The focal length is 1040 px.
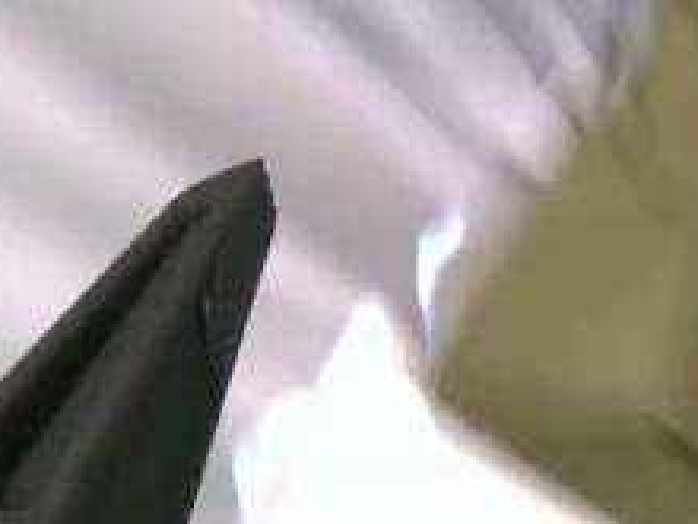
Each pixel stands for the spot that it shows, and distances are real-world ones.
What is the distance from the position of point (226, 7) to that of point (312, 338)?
51.9 cm

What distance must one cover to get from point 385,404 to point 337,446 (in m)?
0.10

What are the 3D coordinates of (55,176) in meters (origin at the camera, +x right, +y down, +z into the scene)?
(-0.309, -0.095, 1.222)

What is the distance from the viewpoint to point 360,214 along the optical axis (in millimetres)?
1468

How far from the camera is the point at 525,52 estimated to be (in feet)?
1.98

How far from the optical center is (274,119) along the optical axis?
1327 mm

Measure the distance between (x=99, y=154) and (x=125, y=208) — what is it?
74 millimetres

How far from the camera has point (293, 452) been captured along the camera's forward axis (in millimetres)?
1626

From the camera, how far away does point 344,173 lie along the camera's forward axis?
142.3 centimetres

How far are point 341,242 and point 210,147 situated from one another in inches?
10.45

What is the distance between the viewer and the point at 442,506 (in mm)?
1414

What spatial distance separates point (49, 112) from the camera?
117.8 cm

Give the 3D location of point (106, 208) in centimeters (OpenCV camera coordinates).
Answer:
(-26.7, -6.3, 127.1)

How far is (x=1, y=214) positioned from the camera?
1209 mm

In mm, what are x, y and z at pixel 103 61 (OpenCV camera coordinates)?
(-253, -215, 1180)

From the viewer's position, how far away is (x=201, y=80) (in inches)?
49.28
